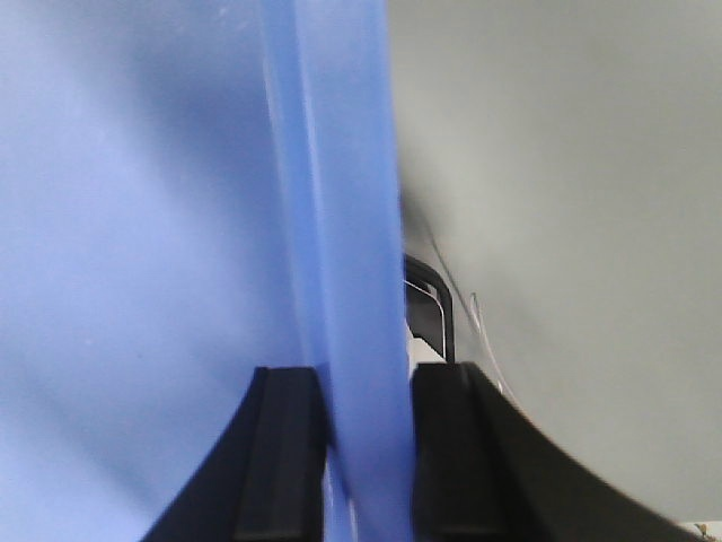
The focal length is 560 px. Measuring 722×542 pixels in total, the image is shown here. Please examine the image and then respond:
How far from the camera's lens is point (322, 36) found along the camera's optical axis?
0.086m

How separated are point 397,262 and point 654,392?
1.068 metres

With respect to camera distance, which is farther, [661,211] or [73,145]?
[661,211]

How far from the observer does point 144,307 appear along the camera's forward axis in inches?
6.31

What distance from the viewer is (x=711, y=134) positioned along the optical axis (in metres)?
0.948

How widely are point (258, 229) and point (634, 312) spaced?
0.953 metres

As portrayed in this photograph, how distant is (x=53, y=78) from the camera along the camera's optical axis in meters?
0.149

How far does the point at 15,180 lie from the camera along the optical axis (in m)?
0.161

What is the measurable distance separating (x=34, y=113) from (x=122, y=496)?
0.126m

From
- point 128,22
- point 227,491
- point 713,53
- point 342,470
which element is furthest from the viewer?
point 713,53

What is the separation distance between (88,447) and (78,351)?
1.41 inches

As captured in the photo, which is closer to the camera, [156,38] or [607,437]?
[156,38]

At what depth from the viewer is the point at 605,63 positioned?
2.965ft

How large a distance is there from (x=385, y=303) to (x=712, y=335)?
3.719 ft

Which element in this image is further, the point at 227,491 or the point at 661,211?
the point at 661,211

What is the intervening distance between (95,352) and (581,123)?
901mm

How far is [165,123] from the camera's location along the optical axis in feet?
0.482

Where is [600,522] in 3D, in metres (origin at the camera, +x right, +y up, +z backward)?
(0.028, -0.032, -0.066)

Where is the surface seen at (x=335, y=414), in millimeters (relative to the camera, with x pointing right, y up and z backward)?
(-5, -30, -102)

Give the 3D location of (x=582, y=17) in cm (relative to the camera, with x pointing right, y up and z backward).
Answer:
(39.4, 41.7, -99.8)

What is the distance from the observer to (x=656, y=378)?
0.993 metres

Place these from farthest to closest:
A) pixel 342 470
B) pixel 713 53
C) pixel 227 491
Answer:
pixel 713 53 → pixel 342 470 → pixel 227 491

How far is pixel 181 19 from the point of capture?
0.151m
